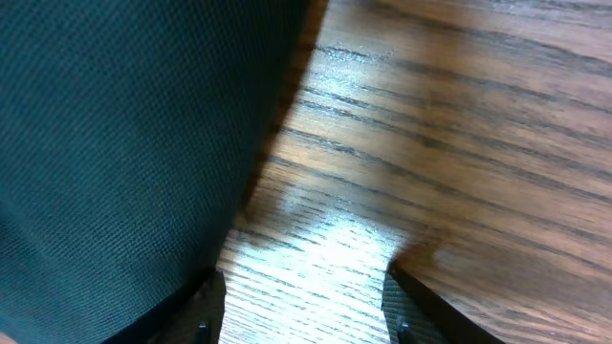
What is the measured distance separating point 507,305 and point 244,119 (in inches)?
3.57

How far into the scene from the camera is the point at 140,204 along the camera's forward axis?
0.238ft

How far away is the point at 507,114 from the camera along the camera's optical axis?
0.07 metres

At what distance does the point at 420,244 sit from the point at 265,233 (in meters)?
0.05

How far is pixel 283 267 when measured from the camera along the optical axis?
107 mm

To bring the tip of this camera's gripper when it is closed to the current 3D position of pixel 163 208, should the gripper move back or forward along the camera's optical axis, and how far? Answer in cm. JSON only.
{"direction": "back", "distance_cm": 2.1}

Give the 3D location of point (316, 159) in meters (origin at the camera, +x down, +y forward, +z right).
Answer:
(-0.003, 0.088, 0.004)

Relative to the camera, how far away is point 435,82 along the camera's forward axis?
7.2 centimetres

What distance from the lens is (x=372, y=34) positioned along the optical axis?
2.84 inches

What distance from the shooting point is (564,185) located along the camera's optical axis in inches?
2.88

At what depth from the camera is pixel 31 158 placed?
6.9 centimetres

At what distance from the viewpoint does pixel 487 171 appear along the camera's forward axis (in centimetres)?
7.7

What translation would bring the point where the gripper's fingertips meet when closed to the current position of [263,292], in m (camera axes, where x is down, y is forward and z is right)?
(0.010, 0.020, -0.015)

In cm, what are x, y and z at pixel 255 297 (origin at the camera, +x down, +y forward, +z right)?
(4.8, 11.7, -1.8)

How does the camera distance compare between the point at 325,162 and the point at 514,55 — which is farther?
the point at 325,162

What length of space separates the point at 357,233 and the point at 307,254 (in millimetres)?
19

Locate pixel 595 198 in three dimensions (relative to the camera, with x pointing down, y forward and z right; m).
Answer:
(0.006, 0.072, 0.069)

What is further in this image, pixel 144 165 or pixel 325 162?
pixel 325 162

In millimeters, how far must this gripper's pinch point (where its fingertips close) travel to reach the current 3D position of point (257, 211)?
27

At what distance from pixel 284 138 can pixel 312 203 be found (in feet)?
0.07

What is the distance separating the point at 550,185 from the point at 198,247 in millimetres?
90

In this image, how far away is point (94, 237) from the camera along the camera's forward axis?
0.08m

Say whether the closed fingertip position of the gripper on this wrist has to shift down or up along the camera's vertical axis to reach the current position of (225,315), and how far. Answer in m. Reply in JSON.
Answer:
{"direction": "down", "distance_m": 0.024}
